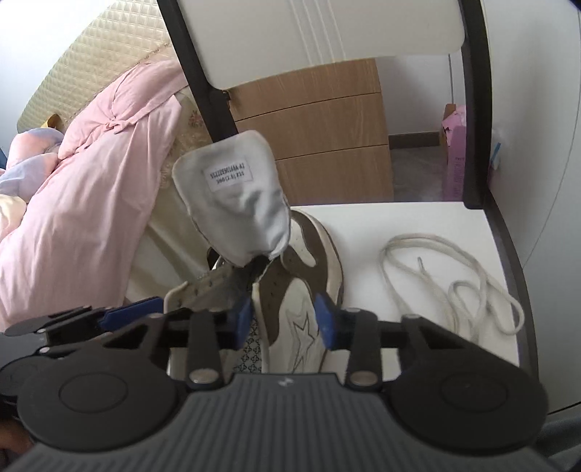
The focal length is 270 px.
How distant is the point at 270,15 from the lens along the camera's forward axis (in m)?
0.21

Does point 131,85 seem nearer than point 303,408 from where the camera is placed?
No

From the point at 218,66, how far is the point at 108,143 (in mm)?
387

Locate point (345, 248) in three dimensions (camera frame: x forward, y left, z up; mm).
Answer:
(299, -69, -16)

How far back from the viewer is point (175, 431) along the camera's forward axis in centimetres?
3.8

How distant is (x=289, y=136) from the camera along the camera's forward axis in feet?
2.20

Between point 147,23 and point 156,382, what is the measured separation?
1.14 metres

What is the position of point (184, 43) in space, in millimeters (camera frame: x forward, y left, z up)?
(249, 119, 228)

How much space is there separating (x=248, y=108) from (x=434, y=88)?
0.75 metres

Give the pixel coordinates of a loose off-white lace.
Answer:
(447, 283)

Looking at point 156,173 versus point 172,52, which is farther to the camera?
point 172,52

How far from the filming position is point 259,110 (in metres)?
0.63

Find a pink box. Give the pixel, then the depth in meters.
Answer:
(454, 153), 0.610 meters

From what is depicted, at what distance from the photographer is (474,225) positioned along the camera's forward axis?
0.26 m

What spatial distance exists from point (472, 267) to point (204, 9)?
1.319ft

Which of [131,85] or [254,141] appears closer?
[254,141]

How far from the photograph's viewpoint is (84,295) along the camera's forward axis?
1.232 feet

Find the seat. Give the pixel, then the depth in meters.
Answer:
(436, 225), 0.277 meters

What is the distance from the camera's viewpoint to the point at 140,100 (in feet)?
1.88

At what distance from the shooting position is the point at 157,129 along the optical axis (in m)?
0.58
